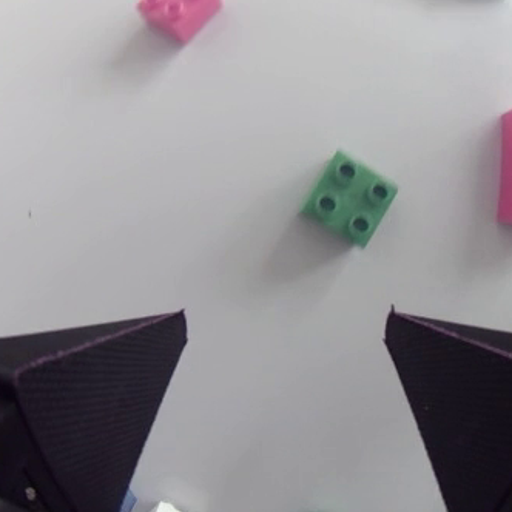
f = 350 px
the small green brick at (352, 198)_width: 3.1cm
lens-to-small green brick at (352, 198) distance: 14.3cm
